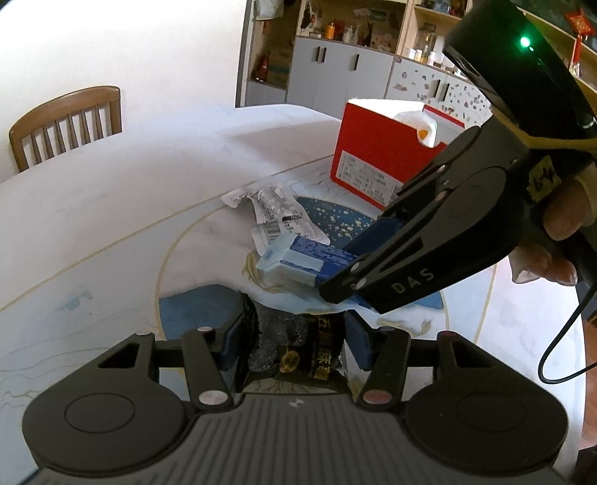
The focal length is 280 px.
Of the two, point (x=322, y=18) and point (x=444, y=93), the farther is point (x=322, y=18).
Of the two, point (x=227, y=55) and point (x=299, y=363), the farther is point (x=227, y=55).
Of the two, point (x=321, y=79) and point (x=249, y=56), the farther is point (x=249, y=56).
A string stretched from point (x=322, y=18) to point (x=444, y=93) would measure 1.46 metres.
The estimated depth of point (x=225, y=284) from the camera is 0.21 metres.
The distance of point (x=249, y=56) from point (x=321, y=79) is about 0.99 metres.
